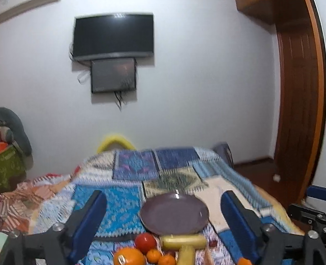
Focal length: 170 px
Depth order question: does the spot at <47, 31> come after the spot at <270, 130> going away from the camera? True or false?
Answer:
False
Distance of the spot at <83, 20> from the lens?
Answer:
The camera is 116 centimetres from the spot at <83, 20>.
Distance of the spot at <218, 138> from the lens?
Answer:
Approximately 183 centimetres.
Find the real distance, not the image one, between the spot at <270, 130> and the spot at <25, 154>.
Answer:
I'd say 294 centimetres.
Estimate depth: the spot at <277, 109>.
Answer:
Approximately 195 centimetres.
